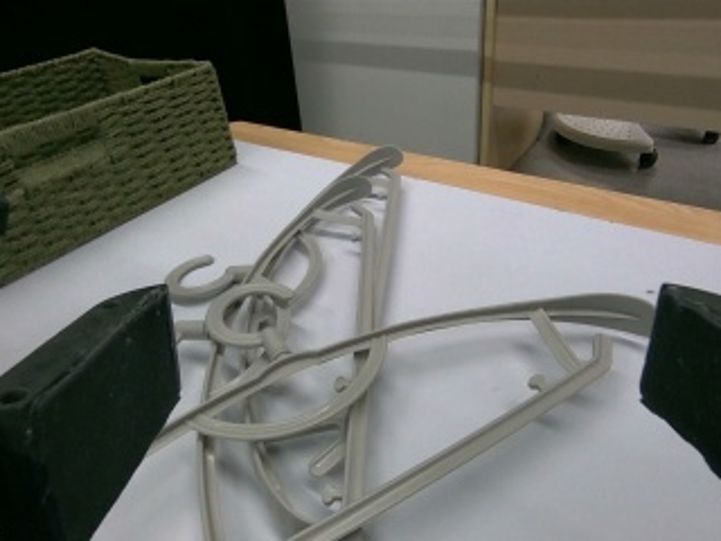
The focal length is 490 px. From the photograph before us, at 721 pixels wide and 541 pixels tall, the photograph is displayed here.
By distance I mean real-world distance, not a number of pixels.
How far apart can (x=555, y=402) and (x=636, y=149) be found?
174.7 centimetres

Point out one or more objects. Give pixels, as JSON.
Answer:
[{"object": "hangers", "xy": [359, 339]}]

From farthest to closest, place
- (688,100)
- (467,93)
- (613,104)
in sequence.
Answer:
1. (467,93)
2. (613,104)
3. (688,100)

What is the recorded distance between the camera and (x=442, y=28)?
142.4cm

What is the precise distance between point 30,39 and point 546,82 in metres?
1.28

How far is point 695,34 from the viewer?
3.701 feet

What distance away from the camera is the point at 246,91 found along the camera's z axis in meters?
1.56

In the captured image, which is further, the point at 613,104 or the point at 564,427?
the point at 613,104

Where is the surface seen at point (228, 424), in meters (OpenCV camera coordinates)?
(-0.073, 0.086, 0.272)

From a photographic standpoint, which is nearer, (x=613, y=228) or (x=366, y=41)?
(x=613, y=228)

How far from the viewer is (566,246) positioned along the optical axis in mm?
397

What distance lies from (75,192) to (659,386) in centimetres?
50.2

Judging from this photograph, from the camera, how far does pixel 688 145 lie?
1.80 metres

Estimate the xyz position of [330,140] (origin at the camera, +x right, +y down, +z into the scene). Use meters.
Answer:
(-0.040, -0.171, 0.646)

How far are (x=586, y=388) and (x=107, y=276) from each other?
391 mm

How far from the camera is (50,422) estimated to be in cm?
5.9

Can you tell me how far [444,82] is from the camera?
1.50m

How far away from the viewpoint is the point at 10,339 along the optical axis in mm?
375
